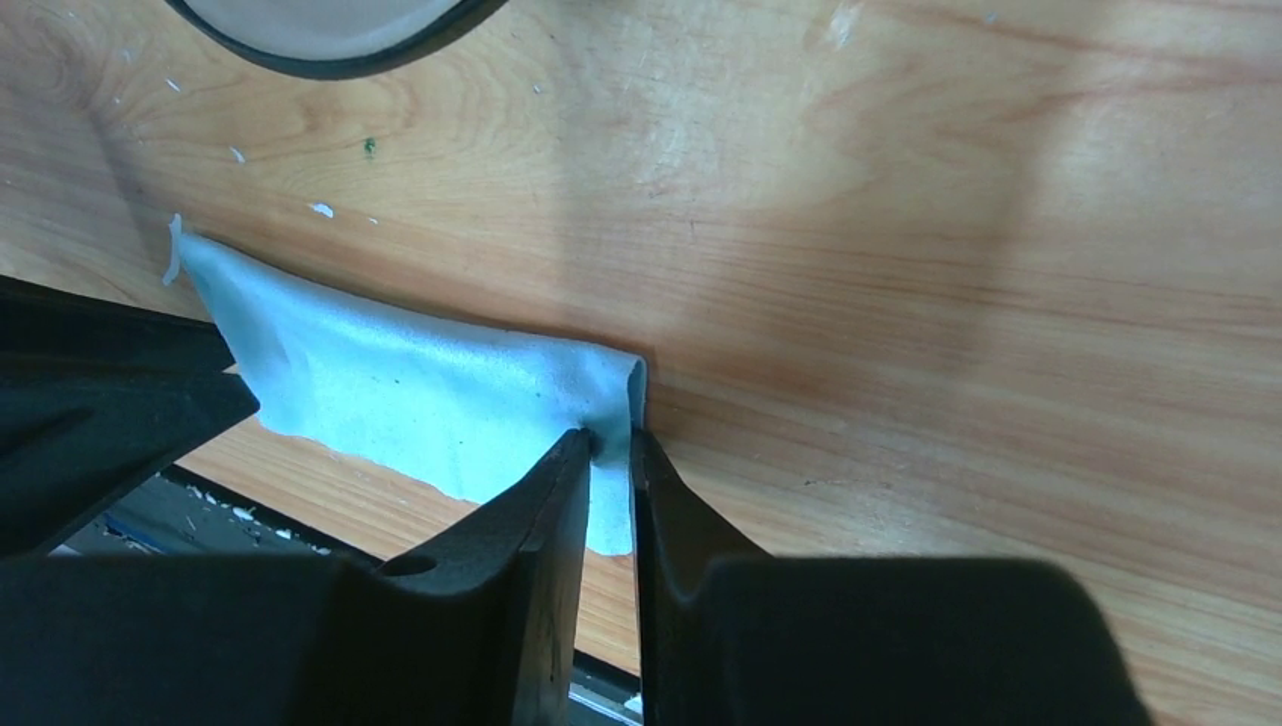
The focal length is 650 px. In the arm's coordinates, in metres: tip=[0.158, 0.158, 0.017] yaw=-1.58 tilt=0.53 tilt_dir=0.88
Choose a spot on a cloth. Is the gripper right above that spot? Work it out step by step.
Cloth: at (439, 397)
Where the gripper would land: (619, 432)
Offset right in the picture: about -0.051 m
Offset up in the picture: about -0.001 m
Picture right, in the arm's axes = (cos(yaw), sin(yaw)) = (cos(-1.58), sin(-1.58)) = (-0.009, -1.000)
Picture up, in the arm's axes = (-sin(yaw), cos(yaw)) = (1.000, -0.009)
Move = offset right * picture right + offset up * picture up = -0.051 * (-0.009, -1.000) + (-0.001) * (1.000, -0.009) = (-0.001, 0.051) m
New position = tip + move = (0.158, 0.158) + (-0.001, 0.051) = (0.157, 0.209) m
Length of the move = sqrt((-0.001)^2 + 0.051^2) = 0.051 m
Lined up (within 0.02 m)? 0.051 >= 0.02, so no
